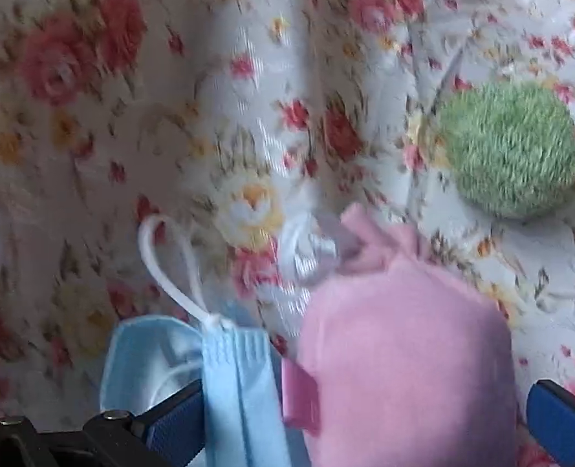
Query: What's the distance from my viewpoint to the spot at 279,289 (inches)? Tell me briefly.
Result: The depth at the spot at 279,289 is 6.7 in.
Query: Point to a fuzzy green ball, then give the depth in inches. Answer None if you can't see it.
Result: 510,149, 6.4 in
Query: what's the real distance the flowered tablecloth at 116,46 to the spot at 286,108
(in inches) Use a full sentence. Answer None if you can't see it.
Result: The distance of the flowered tablecloth at 116,46 from the spot at 286,108 is about 2.6 in.
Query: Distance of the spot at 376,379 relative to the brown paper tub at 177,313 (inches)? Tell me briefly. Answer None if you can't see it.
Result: None
